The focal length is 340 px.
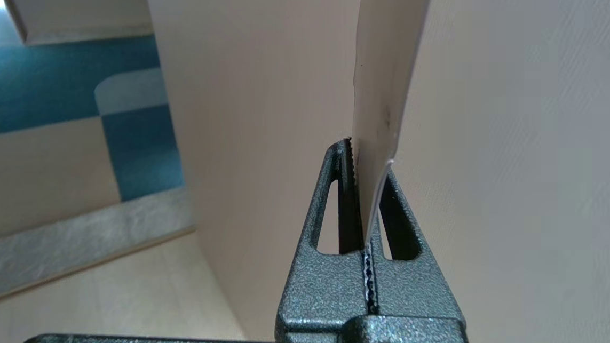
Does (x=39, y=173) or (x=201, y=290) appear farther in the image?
(x=39, y=173)

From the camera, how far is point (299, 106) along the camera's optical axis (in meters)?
0.30

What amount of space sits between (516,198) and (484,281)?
5.7cm

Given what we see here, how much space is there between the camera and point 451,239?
0.641 feet

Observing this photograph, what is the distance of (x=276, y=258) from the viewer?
0.50 m

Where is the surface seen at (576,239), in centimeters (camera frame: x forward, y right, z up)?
(13.5, 11.1, -2.8)

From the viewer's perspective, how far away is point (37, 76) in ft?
6.59

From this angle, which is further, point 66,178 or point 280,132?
point 66,178

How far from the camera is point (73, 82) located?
6.502 ft

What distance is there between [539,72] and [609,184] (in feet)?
0.16

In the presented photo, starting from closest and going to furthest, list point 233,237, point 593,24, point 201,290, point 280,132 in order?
point 593,24 → point 280,132 → point 233,237 → point 201,290

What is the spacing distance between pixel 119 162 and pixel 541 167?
5.284ft

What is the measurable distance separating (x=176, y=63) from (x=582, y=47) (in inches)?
26.45

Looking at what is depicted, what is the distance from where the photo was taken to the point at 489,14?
0.14 meters

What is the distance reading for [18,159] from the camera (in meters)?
1.46

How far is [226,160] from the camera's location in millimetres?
562

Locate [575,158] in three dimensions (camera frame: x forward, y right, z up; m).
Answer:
(0.126, 0.104, 0.005)

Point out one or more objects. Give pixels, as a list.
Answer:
- sign (388, 57)
